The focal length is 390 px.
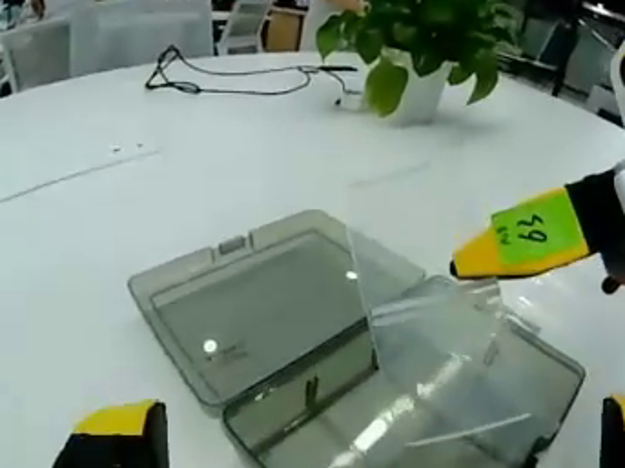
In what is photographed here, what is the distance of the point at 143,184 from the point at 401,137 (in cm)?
39.0

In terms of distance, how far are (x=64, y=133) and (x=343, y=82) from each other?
23.97 inches

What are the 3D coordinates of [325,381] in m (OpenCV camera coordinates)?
(0.005, 0.079, 0.198)

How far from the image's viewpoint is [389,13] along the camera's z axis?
1.769 feet

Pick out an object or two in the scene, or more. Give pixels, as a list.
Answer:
- clear divider [418,330]

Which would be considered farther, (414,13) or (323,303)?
(414,13)

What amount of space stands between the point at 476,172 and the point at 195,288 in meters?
0.427

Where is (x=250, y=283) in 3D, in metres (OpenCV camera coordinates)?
(-0.040, 0.031, 0.244)

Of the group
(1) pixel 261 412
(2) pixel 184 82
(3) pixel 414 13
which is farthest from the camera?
(2) pixel 184 82

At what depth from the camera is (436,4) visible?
50.1 cm

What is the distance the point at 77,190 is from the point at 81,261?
0.130 m

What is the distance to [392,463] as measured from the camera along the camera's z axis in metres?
0.171

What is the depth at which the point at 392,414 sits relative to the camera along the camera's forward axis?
19.7cm

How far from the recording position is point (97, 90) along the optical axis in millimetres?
698

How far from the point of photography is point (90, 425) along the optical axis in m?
0.079

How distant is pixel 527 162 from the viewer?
1.887 feet

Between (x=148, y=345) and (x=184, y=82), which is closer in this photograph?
(x=148, y=345)

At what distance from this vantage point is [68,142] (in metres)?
0.466
